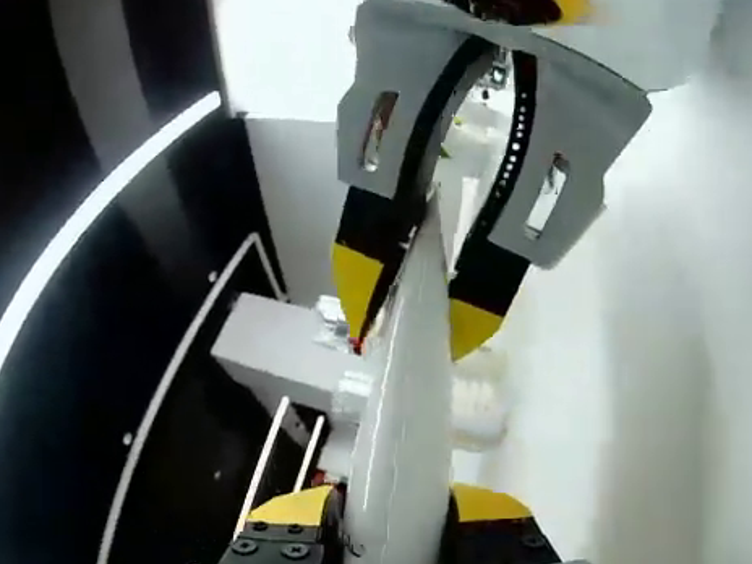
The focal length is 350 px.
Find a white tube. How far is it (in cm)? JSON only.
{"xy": [397, 498], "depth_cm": 8.5}
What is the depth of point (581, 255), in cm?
17.5
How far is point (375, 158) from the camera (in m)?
0.11
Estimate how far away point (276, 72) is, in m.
1.85
